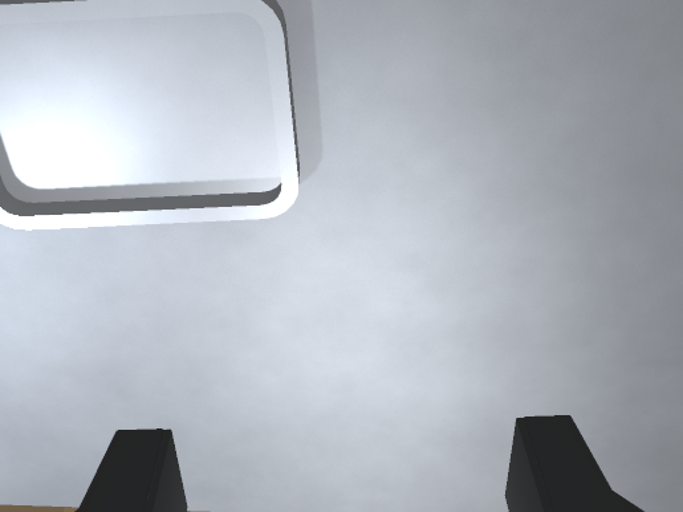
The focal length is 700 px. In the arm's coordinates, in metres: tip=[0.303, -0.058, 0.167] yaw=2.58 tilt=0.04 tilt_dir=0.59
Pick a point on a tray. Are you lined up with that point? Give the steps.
Tray: pixel (120, 104)
Where the gripper would land: (340, 46)
Gap right in the image ~ -0.101 m
Gap up in the image ~ -0.024 m
Image right, in the arm's axes = (cos(yaw), sin(yaw)) = (cos(2.58), sin(2.58)) = (-0.846, 0.533)
Image up, in the arm's axes = (-sin(yaw), cos(yaw)) = (-0.533, -0.846)
Move = gap right * image right + gap up * image up = -0.101 * (-0.846, 0.533) + (-0.024) * (-0.533, -0.846) = (0.098, -0.034) m
Goal = tip + move = (0.303, -0.058) + (0.098, -0.034) = (0.401, -0.092) m
Length of the move = sqrt(0.098**2 + (-0.034)**2) = 0.104 m
Lined up (within 0.02 m)? 0.104 >= 0.02, so no
